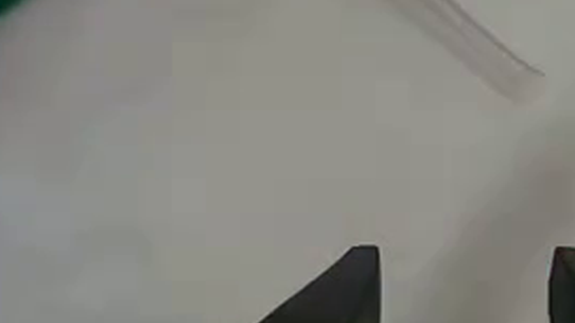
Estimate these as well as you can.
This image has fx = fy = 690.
Camera distance of the surface at 179,158? (in mm)

About 222 mm

I'd like the distance from the camera to the surface at 264,277. (in mm)

About 204 mm

Is the surface at 514,11 less than 300 mm away from where the picture was taken?

Yes

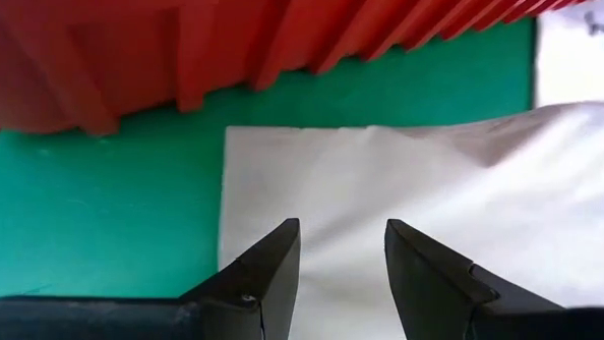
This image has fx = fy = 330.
Camera distance of the surface at 602,13? (in mm)

About 282 mm

I'd like the distance from the camera to the surface at 200,192. (in mm)

About 134 mm

Is the surface at 97,230 less than 80 mm away from where the picture was taken?

No

